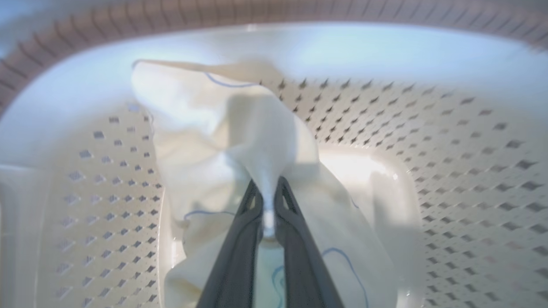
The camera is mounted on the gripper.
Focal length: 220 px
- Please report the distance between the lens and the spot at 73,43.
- 8.0 cm
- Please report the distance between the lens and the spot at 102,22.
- 7.8 cm
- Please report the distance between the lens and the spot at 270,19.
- 7.9 cm
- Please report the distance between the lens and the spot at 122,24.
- 7.9 cm
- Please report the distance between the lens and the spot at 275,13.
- 7.8 cm
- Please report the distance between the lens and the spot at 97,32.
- 8.0 cm
